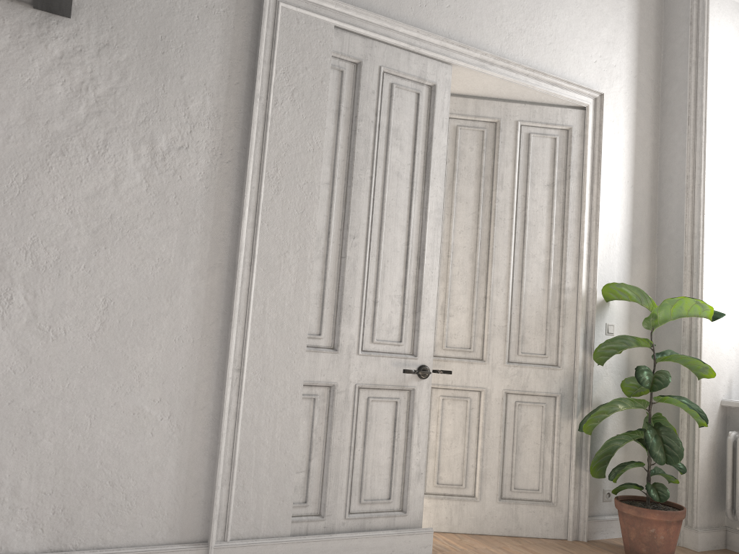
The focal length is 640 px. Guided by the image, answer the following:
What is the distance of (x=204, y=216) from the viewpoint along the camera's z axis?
3077 mm

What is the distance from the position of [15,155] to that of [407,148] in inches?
78.1

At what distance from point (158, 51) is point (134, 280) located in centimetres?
109

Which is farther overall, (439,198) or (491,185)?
(491,185)

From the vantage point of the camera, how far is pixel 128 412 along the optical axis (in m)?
2.87

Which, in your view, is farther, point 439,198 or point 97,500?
point 439,198

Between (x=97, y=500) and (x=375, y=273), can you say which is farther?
(x=375, y=273)

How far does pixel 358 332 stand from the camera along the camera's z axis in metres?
3.44

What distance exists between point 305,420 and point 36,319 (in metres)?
1.35

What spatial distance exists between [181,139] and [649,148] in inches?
129

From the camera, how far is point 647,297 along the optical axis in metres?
3.97

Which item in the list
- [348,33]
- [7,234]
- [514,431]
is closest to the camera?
[7,234]

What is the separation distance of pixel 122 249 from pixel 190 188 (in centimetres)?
43

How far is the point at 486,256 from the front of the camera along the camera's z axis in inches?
164

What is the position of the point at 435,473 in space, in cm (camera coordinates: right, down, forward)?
(41, 119, 400)

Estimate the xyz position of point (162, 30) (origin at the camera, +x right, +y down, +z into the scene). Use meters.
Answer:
(-0.98, -1.20, 3.04)

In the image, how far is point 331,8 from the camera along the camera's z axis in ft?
11.3

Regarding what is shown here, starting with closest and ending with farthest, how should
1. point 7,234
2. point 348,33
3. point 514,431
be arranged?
point 7,234, point 348,33, point 514,431

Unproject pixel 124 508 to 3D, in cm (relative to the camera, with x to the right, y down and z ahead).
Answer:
(-109, 100, 284)

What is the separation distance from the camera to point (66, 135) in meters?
2.82

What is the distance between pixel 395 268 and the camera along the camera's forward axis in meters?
3.59

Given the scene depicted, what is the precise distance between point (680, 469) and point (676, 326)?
3.43ft

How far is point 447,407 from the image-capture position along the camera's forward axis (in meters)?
4.06
